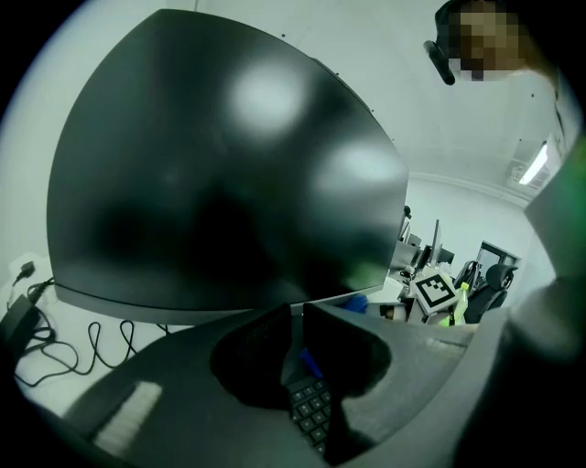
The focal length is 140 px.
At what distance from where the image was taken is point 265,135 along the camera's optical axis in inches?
4.13

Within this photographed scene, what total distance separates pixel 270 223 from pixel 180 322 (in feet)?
0.423

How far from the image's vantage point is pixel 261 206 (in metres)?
0.120

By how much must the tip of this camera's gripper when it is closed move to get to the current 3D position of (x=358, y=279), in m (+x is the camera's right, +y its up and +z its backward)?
(0.110, -0.028, -0.124)

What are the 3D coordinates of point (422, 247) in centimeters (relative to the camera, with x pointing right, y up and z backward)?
(278.5, -26.4, -235.6)

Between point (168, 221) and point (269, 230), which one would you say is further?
point (269, 230)

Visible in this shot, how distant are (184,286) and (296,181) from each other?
0.141 metres

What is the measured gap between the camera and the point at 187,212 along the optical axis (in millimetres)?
89

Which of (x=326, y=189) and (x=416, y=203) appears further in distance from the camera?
(x=416, y=203)

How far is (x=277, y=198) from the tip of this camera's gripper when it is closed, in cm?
9.2

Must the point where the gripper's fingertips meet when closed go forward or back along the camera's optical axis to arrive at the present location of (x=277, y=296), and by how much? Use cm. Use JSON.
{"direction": "forward", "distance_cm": 3.8}

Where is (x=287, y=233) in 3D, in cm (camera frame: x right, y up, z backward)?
(-0.6, 0.2, -14.0)

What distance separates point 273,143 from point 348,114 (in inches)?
5.12

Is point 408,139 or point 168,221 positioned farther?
point 408,139

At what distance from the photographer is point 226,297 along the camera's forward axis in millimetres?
118

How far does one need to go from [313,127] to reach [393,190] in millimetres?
220

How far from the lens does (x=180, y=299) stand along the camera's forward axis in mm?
95

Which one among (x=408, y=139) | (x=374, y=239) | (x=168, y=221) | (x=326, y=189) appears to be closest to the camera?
(x=168, y=221)

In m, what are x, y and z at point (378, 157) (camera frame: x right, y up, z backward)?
(0.145, 0.134, -0.198)

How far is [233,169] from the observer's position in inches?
3.97

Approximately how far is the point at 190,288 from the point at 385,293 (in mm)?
568

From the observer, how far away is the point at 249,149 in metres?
0.102

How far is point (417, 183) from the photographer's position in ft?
8.616

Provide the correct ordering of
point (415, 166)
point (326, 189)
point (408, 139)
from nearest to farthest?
point (326, 189) < point (408, 139) < point (415, 166)

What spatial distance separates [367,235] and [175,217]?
0.254 m

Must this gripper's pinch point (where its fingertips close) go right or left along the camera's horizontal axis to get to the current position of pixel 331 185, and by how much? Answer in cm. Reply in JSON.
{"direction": "right", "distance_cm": 3.7}

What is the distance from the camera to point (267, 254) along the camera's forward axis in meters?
0.132
